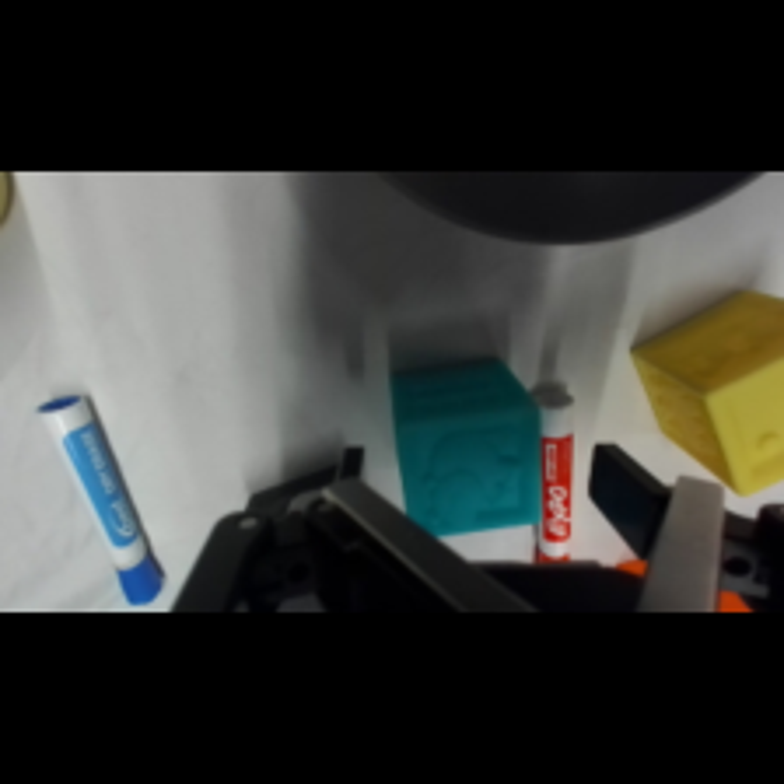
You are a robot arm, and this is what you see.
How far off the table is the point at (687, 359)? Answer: 1.0 in
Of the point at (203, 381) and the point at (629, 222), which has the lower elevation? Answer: The point at (203, 381)
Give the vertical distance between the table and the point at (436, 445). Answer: 2.0 in
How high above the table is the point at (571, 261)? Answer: 0.0 in
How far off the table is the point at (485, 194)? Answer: 1.7 in
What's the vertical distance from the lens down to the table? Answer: 7.6 in
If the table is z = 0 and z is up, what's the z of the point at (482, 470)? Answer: 2.0 in
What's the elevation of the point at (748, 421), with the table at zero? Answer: 2.0 in
